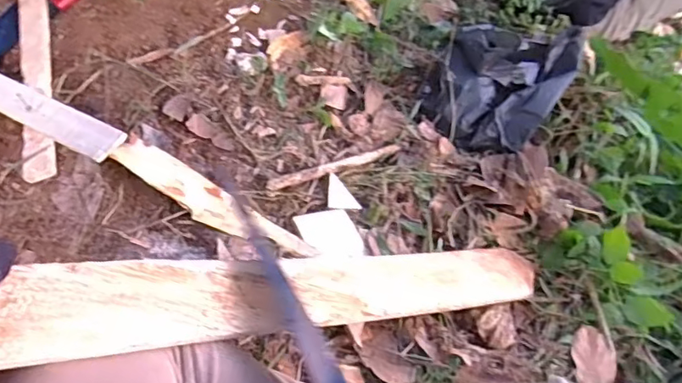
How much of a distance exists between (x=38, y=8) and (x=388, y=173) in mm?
648

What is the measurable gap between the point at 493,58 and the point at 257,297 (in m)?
0.66

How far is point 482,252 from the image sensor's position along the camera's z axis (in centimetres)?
88.4

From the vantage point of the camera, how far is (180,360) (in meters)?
0.49

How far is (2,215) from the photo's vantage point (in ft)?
2.32

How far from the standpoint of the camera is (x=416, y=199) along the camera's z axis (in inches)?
36.08

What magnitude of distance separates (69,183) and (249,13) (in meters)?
0.46

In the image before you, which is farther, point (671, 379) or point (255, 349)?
point (671, 379)

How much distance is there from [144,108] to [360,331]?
463mm

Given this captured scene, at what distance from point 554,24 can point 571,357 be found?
742 mm

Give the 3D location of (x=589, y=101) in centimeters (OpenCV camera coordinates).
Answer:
(51.8, -18.8, 118.7)

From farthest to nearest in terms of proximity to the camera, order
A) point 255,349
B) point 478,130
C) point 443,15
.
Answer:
point 443,15, point 478,130, point 255,349

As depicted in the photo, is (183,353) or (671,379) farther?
(671,379)

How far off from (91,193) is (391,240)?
440mm

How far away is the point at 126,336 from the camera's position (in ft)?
1.55

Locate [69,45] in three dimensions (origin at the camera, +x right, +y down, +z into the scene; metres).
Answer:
(-0.439, -0.236, 0.877)

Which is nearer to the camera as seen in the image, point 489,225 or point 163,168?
point 163,168

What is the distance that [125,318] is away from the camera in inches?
18.95

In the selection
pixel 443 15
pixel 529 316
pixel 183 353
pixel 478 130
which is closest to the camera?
pixel 183 353

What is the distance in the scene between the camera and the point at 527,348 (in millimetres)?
830

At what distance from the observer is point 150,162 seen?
0.78 metres

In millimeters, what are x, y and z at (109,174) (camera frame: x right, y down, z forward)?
(-325, -23, 759)

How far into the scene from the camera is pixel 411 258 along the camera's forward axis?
2.543ft
